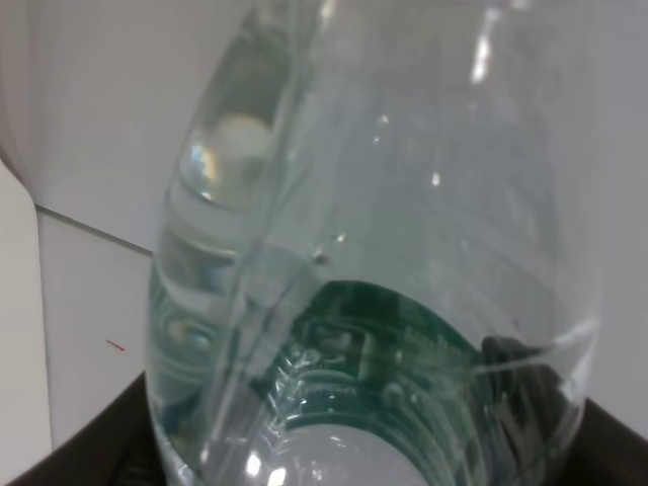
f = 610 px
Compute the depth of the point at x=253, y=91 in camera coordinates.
Somewhere near 25.2 centimeters.
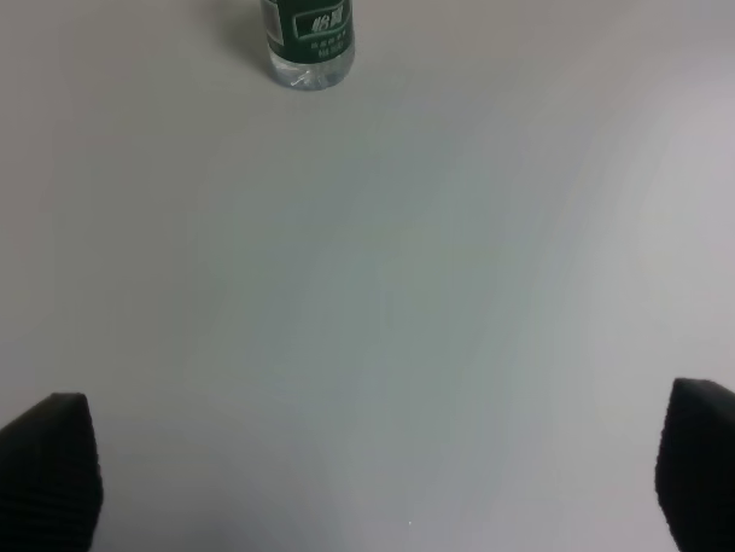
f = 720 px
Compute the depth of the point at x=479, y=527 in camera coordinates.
Somewhere near 32.0 centimeters.
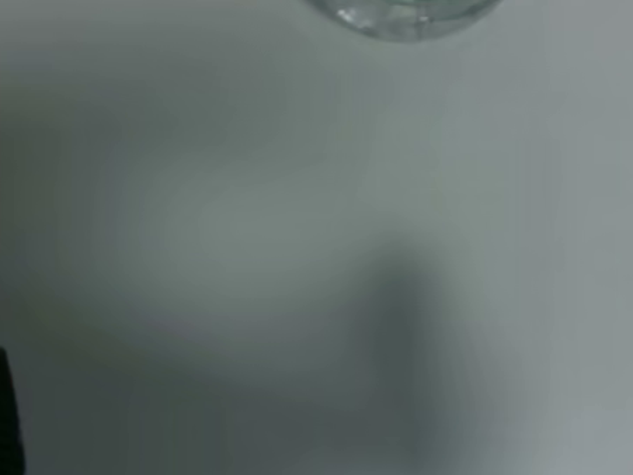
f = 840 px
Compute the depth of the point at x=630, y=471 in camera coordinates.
Somewhere near 17.8 centimeters.
